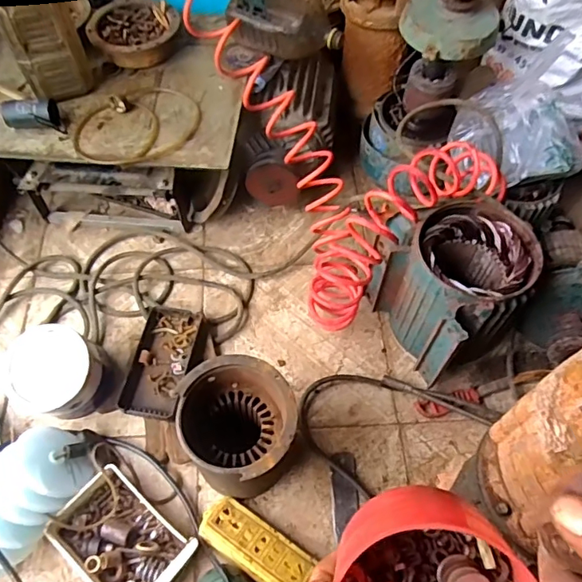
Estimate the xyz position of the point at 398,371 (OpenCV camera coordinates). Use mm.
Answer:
(173, 130, 826)

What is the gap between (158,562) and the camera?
0.654m

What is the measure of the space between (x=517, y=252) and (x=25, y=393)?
0.716 metres

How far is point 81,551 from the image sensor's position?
2.148ft

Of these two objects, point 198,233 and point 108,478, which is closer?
point 108,478

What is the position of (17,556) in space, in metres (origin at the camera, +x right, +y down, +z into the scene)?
(-0.357, 0.346, 0.645)

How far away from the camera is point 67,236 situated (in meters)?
0.959

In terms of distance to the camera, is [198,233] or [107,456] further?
[198,233]

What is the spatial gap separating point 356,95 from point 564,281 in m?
0.564

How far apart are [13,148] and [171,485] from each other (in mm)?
563

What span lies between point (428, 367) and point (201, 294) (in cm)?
40.4

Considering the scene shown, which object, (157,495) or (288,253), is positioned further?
(288,253)

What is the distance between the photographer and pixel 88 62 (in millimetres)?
843

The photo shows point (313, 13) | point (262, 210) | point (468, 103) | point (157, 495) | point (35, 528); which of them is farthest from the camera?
point (262, 210)

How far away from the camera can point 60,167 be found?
0.877 metres

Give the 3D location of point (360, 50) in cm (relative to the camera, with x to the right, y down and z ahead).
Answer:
(13.4, -46.1, 99.6)

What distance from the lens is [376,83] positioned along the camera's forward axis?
1.031m

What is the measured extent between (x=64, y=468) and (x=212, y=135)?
53.1 cm

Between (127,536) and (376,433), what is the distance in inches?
14.94

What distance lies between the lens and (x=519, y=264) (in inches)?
28.15

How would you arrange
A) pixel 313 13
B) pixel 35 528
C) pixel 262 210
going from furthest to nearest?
pixel 262 210
pixel 313 13
pixel 35 528

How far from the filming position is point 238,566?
0.631 metres

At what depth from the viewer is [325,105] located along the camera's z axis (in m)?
0.945
